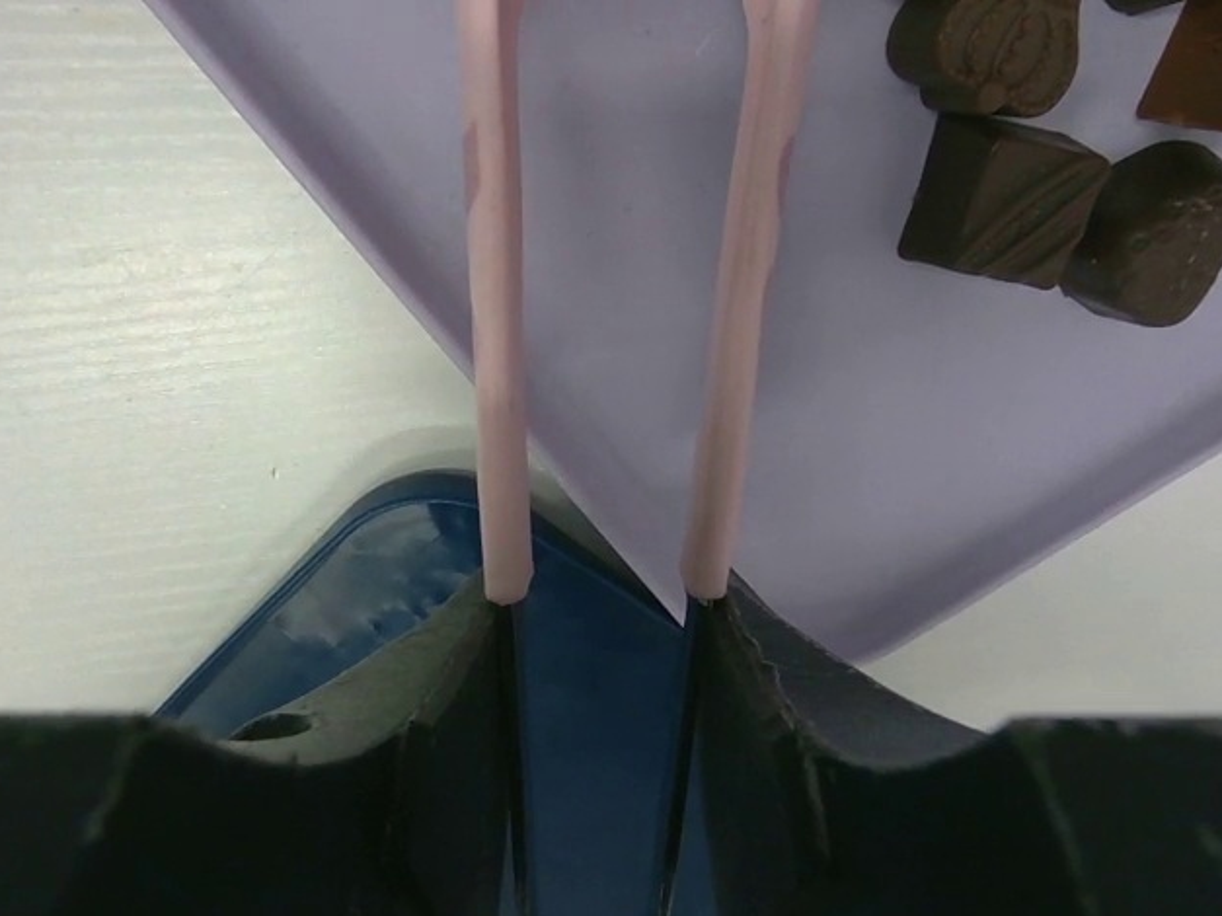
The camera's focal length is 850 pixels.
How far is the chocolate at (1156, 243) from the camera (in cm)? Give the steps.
Actual size ≈ 3.2 cm
Edge pixels: (1120, 318), (1204, 149)
Size in pixels = √((1204 − 1120)² + (318 − 149)²) = 189 px
Distance from the camera = focal length × actual size ÷ size in pixels = 850 × 3.2 ÷ 189 = 14.4 cm
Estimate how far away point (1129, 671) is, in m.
0.225
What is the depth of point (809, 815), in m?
0.056
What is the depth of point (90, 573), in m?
0.165
